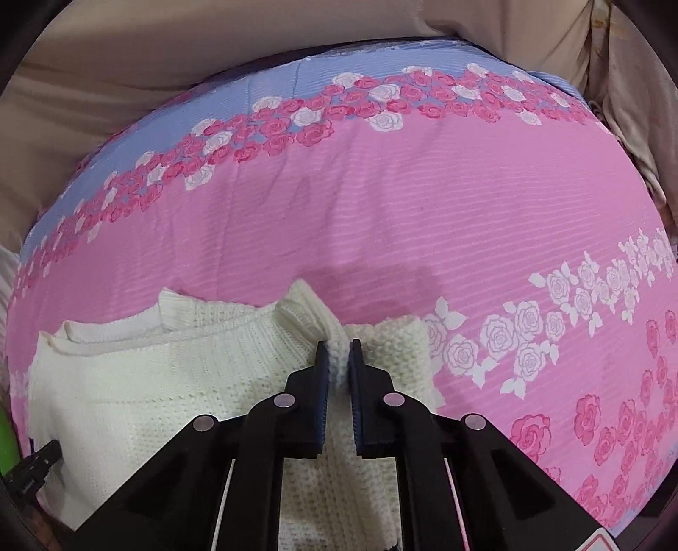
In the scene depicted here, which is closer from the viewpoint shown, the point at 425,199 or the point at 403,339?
the point at 403,339

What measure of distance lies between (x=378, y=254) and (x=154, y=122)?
1.543 ft

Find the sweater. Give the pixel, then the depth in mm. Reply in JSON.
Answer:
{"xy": [140, 382], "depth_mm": 128}

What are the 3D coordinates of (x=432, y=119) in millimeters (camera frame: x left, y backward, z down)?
(-91, -211, -166)

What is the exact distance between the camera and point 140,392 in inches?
4.94

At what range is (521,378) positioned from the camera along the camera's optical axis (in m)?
0.127

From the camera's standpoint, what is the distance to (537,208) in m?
0.166

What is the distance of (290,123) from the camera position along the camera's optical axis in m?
0.231

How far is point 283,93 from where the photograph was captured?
0.842 ft

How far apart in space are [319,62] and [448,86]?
7.44 inches

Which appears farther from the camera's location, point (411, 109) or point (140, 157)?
point (140, 157)

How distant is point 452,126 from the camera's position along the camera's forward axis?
8.08 inches

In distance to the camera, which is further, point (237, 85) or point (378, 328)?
point (237, 85)

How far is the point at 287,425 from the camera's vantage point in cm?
7.0

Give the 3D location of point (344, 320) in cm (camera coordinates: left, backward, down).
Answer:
(-0.3, -15.4, 2.0)

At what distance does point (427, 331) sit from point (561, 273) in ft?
0.403

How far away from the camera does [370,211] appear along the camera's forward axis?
0.179 meters

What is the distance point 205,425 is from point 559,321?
20.6cm
